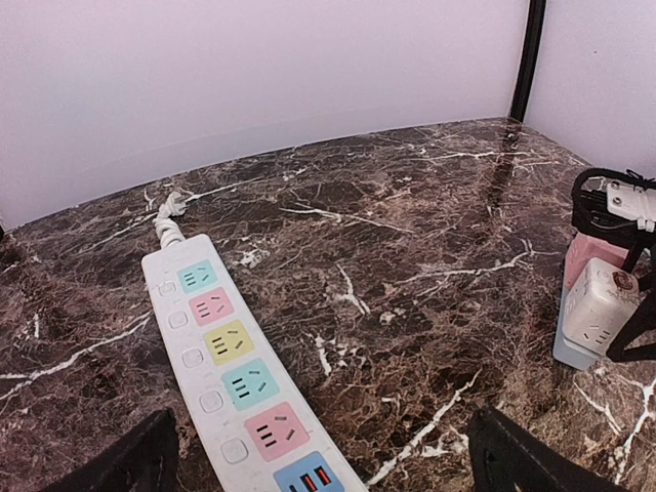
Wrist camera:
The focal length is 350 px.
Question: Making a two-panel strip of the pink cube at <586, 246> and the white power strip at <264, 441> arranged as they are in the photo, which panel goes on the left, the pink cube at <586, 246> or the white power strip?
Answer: The white power strip

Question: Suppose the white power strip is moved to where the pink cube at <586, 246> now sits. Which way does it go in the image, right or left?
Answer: Right

